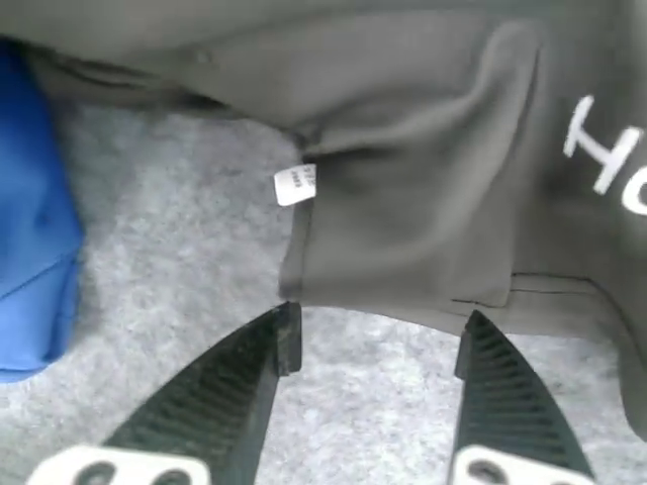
Would a ruler show the small white tag as wider than 3 cm? (yes/no) -> no
distance from camera to the small white tag (centimetres)? Leave out the unit. -> 14.9
